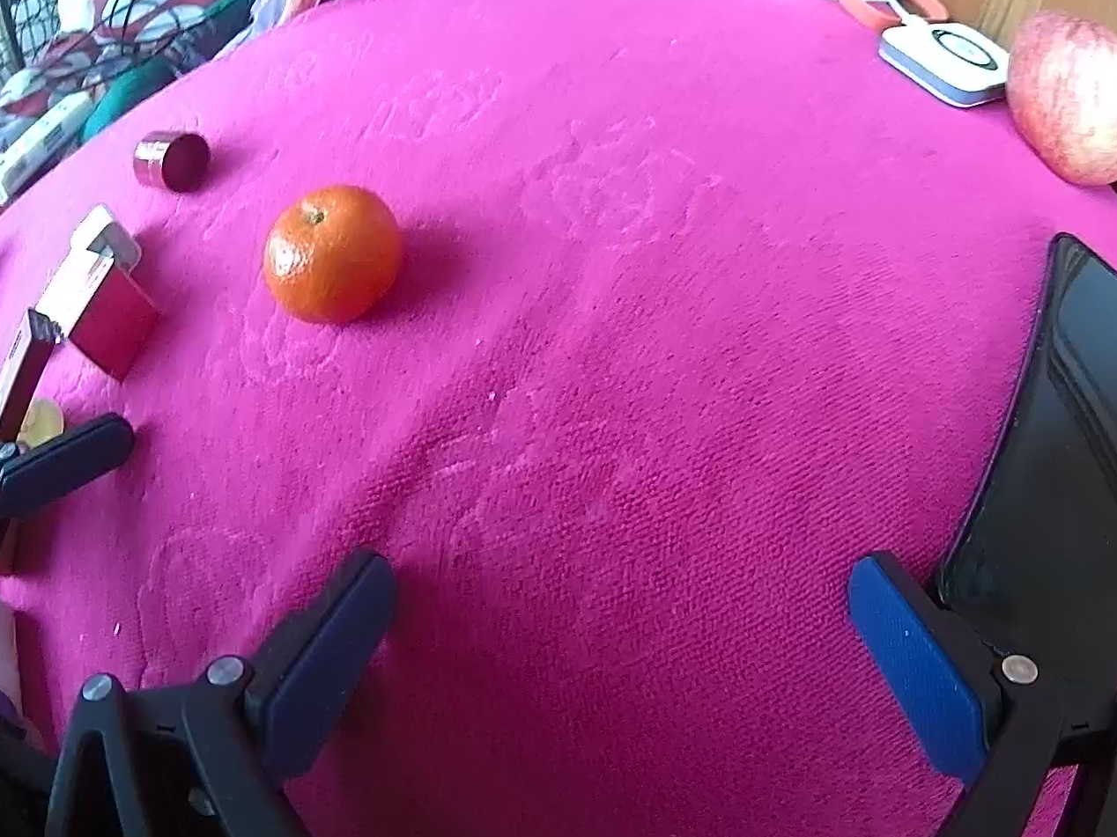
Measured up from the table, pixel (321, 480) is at 0 inches.
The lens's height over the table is 5 inches.
